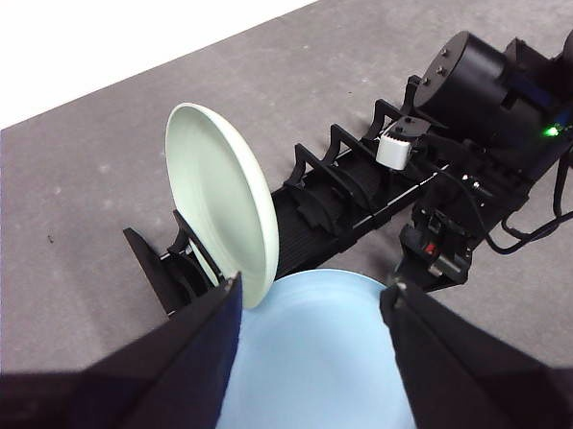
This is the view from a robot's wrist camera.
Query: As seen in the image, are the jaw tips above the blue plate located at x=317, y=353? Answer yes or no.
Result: Yes
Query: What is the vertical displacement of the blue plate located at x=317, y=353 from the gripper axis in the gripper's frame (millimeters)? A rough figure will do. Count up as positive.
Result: -217
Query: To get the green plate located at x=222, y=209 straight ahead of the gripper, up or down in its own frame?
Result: down
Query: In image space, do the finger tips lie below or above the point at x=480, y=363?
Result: Above
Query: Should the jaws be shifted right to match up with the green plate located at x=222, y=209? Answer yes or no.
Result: No
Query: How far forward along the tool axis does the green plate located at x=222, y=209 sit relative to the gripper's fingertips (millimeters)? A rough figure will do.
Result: 317
